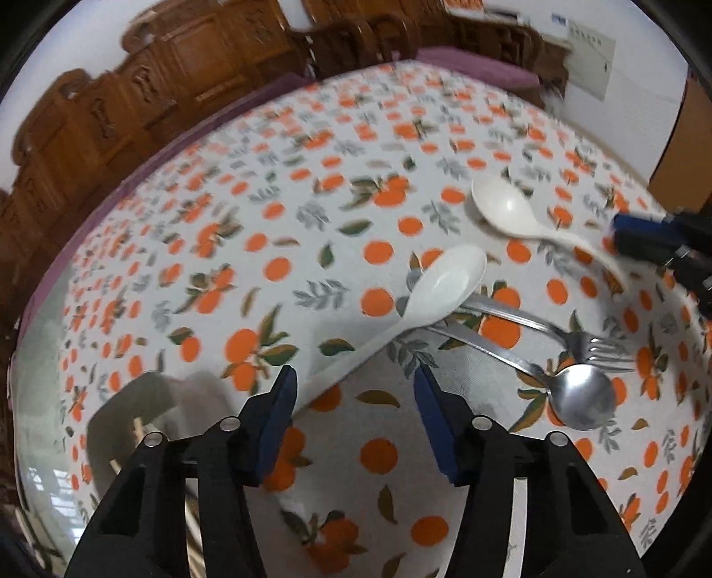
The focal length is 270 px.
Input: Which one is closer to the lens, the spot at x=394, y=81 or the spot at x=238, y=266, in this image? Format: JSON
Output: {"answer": "spot at x=238, y=266"}
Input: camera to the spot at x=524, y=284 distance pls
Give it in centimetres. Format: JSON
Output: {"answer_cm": 16.6}
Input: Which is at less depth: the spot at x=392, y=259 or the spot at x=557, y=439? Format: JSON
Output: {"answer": "spot at x=557, y=439"}
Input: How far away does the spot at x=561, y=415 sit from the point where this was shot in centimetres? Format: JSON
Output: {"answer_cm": 11.9}
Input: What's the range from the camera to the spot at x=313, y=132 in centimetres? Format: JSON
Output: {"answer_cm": 30.0}
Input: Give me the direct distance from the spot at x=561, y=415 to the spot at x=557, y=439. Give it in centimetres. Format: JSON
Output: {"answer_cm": 8.8}
